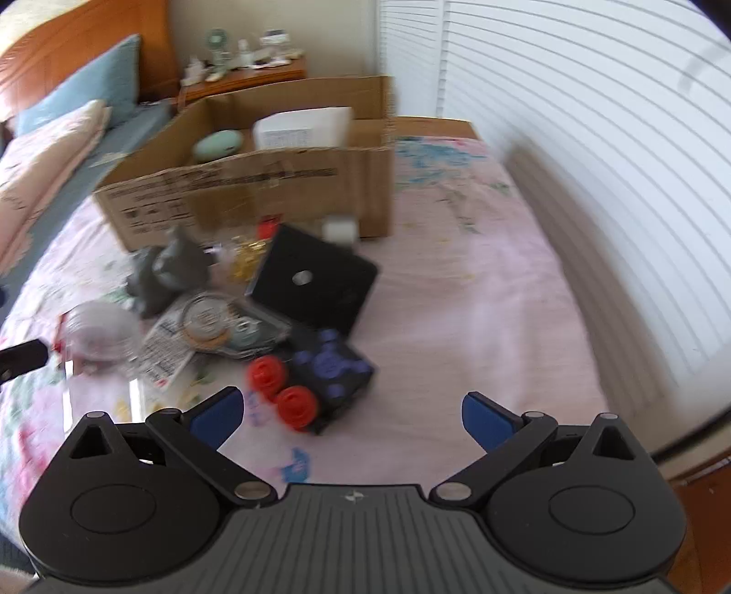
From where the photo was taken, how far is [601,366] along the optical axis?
0.35m

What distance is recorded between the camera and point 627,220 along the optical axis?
26.9cm

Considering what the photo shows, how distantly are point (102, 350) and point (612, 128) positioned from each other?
489mm

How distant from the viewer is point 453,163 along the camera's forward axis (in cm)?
32.5

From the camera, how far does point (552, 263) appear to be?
0.23m

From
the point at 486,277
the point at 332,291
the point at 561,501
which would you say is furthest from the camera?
the point at 486,277

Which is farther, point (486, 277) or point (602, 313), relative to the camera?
point (602, 313)

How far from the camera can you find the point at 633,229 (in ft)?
0.86

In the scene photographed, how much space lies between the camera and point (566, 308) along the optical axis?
0.21 m

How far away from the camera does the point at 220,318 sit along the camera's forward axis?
19.3 centimetres

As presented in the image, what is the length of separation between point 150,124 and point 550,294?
1143 millimetres

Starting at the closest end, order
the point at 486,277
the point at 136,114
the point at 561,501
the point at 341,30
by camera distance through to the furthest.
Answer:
the point at 561,501 → the point at 486,277 → the point at 136,114 → the point at 341,30

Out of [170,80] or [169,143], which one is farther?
[170,80]

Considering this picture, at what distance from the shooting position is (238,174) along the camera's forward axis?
20.9 cm

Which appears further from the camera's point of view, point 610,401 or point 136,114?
point 136,114

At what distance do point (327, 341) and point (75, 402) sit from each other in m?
0.20

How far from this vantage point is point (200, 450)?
0.227 ft

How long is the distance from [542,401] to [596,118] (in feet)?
1.10

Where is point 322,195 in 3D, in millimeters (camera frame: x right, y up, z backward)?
(-21, 79, -220)

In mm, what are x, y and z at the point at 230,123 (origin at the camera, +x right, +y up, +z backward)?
(-169, 261, -395)

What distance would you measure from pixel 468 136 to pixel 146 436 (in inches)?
17.89

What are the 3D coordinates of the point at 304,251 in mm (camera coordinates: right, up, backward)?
(-29, 36, -196)

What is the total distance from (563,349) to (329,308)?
15.0 centimetres
